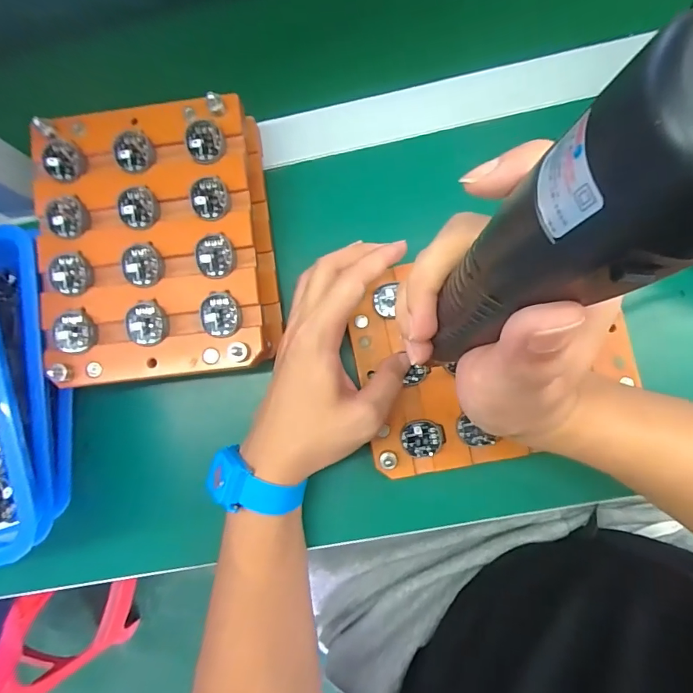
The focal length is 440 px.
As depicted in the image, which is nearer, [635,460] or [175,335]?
[635,460]

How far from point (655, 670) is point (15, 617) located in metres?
0.90

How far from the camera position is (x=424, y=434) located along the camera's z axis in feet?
0.99

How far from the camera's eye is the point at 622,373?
0.30 metres

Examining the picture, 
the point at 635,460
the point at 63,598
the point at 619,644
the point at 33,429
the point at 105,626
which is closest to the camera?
the point at 635,460

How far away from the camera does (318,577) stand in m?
0.41

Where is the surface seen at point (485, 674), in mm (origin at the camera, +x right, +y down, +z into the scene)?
(83, 196, 261)

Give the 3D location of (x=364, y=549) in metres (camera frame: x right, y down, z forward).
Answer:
(0.016, 0.184, 0.395)

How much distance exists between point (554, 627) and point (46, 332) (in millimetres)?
380

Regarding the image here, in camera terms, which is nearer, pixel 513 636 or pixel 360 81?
pixel 513 636

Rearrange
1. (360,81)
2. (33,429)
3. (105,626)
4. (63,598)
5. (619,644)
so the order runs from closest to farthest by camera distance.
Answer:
(619,644), (33,429), (360,81), (105,626), (63,598)

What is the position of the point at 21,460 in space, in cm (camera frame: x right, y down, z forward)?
(-19.7, 6.9, 26.4)

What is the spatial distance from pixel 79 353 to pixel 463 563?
35.8cm

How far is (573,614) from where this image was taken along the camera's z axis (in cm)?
28.3

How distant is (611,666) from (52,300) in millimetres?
401

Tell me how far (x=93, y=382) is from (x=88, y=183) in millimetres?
139

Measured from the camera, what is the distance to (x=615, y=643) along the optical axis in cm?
25.2

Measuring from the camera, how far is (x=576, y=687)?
0.23 metres

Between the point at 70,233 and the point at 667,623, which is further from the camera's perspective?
the point at 70,233

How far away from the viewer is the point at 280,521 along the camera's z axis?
0.27 m

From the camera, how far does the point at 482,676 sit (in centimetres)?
26.0

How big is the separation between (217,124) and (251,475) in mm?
233

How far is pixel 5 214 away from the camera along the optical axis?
1.182ft
